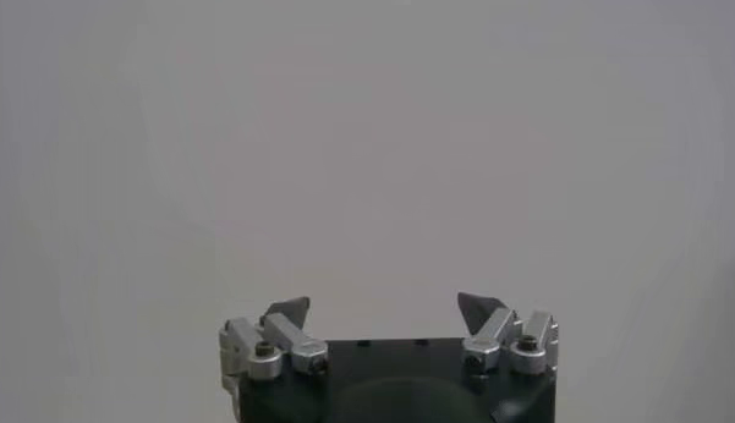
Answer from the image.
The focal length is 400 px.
Q: How far does point (478, 257) lie from the point of view of this shot? Tell me briefly.
A: 18.8 inches from the camera.
Q: What distance is point (657, 208) from the camera at? Answer in a sentence.
A: I'd say 19.7 inches.
Q: In this picture, how far from the camera is point (314, 188)? Tell me briefly.
A: About 18.3 inches from the camera.
Q: What distance separates point (213, 219) from the camera? Answer in a sentence.
A: Its depth is about 18.1 inches.
Q: What is the distance between the camera and point (685, 228)? Answer in a sentence.
A: I'd estimate 19.7 inches.
